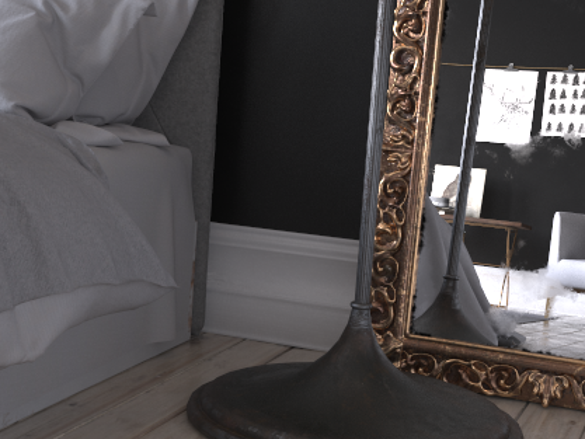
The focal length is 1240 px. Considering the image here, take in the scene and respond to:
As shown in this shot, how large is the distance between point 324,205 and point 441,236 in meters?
0.42

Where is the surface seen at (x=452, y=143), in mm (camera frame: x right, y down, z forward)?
(410, -196, 3278)

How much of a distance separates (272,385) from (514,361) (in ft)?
2.26

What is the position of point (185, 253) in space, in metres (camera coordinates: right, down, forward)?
(-0.30, 0.09, 3.47)

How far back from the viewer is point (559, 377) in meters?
3.18

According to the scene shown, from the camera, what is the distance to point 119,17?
3200 millimetres

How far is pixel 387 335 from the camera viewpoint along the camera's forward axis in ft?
10.9

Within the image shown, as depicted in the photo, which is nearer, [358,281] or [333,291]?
[358,281]

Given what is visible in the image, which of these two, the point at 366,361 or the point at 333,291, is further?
the point at 333,291

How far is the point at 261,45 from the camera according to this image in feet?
11.8

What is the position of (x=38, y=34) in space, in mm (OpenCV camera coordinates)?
(-642, -470, 3109)

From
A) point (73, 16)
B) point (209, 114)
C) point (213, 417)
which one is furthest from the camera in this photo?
point (209, 114)

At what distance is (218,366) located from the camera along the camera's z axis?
10.9 ft

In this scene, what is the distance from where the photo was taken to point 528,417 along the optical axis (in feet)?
10.2

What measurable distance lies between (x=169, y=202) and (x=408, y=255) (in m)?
0.65

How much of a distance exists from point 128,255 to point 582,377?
1.22m

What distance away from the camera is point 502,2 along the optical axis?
10.6ft

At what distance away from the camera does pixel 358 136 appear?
3.53 metres

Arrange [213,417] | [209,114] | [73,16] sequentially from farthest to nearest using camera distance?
1. [209,114]
2. [73,16]
3. [213,417]

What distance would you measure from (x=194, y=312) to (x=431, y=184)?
2.61 feet

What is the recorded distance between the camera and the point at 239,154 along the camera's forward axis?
12.0 feet

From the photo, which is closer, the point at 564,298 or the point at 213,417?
the point at 213,417

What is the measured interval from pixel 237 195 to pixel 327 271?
35cm
